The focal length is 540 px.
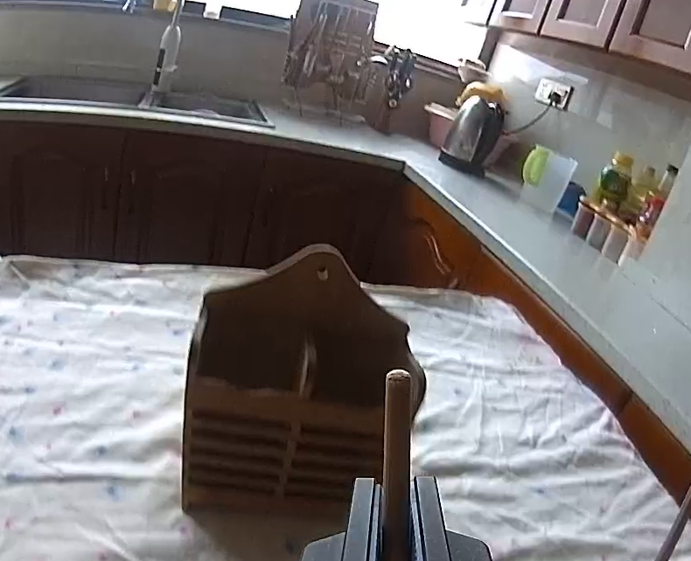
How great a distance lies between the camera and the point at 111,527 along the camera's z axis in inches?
13.58

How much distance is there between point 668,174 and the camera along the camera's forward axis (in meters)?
1.345

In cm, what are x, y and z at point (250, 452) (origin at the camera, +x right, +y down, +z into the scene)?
(-6.7, 11.7, 36.0)

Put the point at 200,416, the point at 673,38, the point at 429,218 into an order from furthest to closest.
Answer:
the point at 429,218
the point at 673,38
the point at 200,416

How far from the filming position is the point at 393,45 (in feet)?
6.165

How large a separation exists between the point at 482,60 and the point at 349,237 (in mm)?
1155

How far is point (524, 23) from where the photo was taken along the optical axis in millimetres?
1605

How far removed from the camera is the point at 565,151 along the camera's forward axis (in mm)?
1778

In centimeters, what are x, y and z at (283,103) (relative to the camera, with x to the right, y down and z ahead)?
(-21.9, -61.9, 183.2)

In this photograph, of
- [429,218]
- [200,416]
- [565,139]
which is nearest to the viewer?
[200,416]

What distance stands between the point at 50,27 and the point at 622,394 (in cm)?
192.3

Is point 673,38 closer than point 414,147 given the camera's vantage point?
Yes

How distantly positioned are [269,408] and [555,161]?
1408 millimetres

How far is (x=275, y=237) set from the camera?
1500 mm

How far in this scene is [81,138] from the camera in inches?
47.22

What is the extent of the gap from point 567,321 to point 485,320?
17.1 cm

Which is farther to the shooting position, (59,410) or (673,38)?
(673,38)

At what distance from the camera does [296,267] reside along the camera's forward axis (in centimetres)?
37.9

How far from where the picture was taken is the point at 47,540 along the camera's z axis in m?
0.315

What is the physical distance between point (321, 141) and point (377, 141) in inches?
12.19

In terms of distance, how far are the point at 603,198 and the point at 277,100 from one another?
1.116 meters

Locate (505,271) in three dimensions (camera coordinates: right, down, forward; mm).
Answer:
(320, -22, 1074)
